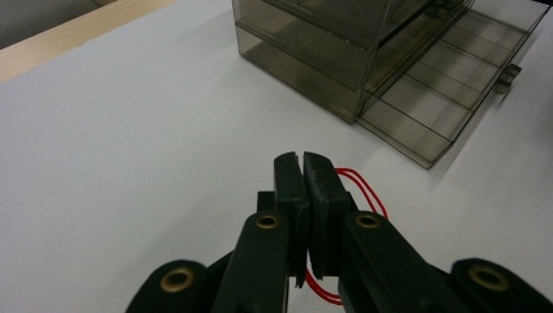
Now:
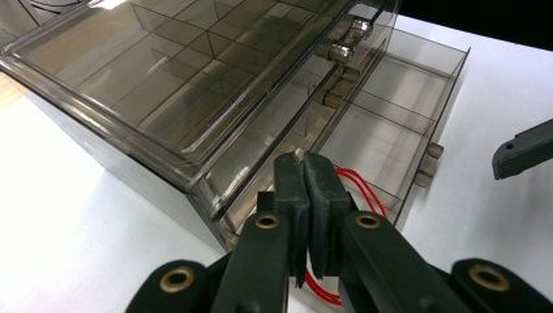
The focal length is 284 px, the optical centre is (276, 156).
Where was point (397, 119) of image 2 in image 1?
[478, 53]
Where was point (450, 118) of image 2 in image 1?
[524, 60]
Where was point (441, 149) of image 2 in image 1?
[519, 70]
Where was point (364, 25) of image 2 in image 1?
out of view
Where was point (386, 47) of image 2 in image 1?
[471, 4]
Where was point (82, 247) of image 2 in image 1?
[229, 100]
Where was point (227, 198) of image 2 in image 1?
[388, 34]
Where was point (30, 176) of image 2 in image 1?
[182, 54]
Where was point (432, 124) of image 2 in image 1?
[510, 57]
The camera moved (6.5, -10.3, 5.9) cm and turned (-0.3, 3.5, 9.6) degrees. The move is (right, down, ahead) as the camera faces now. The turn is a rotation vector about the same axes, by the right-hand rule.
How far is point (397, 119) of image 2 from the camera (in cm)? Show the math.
Match in image 1: (478, 53)
Lens distortion: small
Without the rotation = (478, 53) rotated by (0.3, -3.5, -9.6) degrees = (434, 26)
Parallax in y = 26 - 119 = -93 px
Pixels from centre = 26 - 156 = -130 px
Depth = (focal length * move down - pixels from centre * move ahead) / parallax = (284 * (-10.3) - (-130) * 5.9) / (-93) = (-2925.2 - (-767)) / (-93) = -2158.2 / (-93) = 23.2 cm
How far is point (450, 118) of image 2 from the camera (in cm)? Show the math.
Match in image 1: (524, 60)
Lens distortion: small
Without the rotation = (524, 60) rotated by (0.3, -3.5, -9.6) degrees = (477, 26)
Parallax in y = 26 - 118 = -92 px
Pixels from centre = 26 - 156 = -130 px
Depth = (focal length * move down - pixels from centre * move ahead) / parallax = (284 * (-10.3) - (-130) * 5.9) / (-92) = (-2925.2 - (-767)) / (-92) = -2158.2 / (-92) = 23.5 cm
